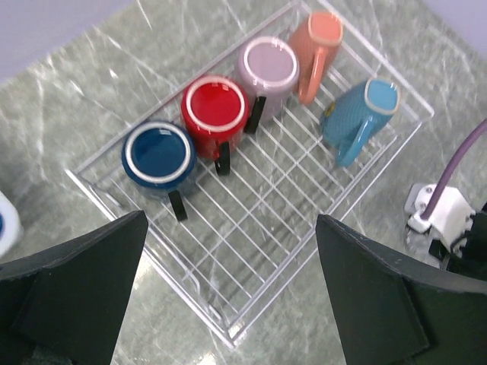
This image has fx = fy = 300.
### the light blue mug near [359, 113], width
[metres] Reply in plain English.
The span of the light blue mug near [359, 113] from edge to edge is 0.072 metres.

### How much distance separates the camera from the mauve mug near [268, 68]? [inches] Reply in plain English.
In camera coordinates, the mauve mug near [268, 68] has a depth of 14.9 inches.

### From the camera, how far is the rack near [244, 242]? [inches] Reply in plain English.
In camera coordinates, the rack near [244, 242] has a depth of 18.0 inches.

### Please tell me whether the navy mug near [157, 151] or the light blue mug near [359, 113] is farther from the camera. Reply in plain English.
Comparing the light blue mug near [359, 113] and the navy mug near [157, 151], the more distant object is the light blue mug.

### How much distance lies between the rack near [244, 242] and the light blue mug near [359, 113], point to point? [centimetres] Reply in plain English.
The direct distance between the rack near [244, 242] and the light blue mug near [359, 113] works out to 24.6 centimetres.

